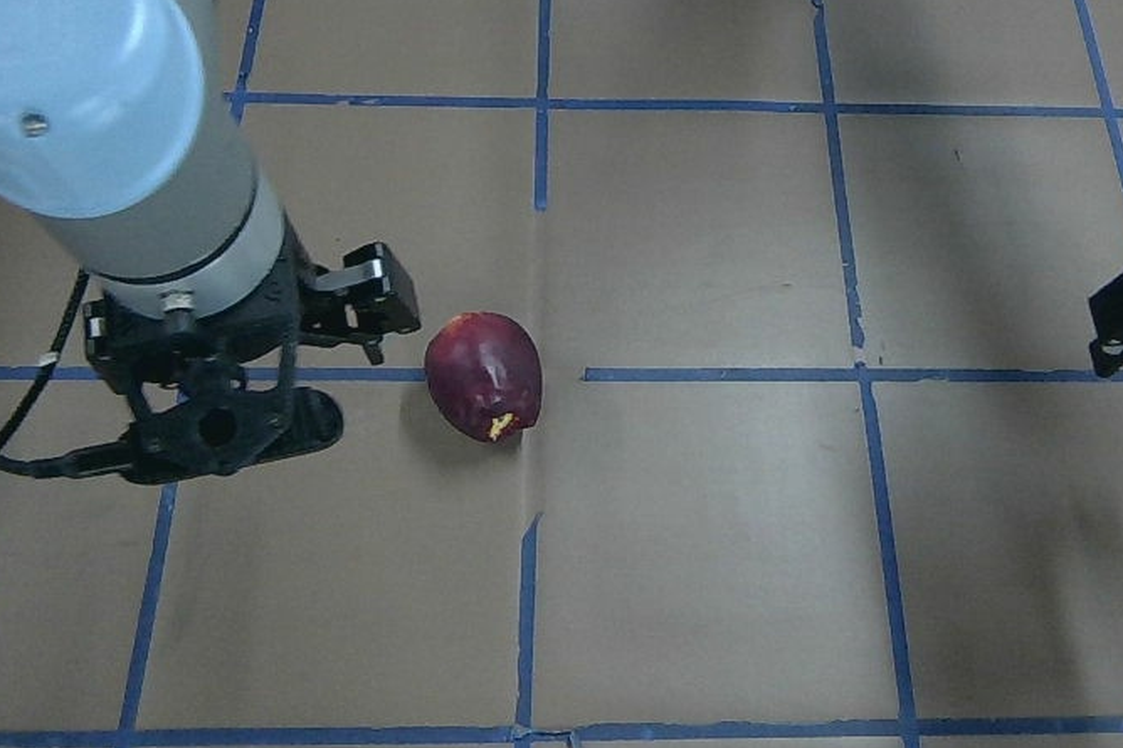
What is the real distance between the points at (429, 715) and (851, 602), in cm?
28.2
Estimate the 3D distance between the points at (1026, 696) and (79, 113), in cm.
68.8
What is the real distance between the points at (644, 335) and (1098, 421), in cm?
33.7
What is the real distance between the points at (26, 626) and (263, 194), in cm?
47.2
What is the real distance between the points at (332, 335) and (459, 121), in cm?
40.7
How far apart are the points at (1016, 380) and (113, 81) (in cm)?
70.4
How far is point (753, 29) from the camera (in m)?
1.024
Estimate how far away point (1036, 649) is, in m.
0.772
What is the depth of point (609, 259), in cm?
90.1
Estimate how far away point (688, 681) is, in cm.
75.5
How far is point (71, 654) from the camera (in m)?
0.744
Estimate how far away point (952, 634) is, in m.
0.774
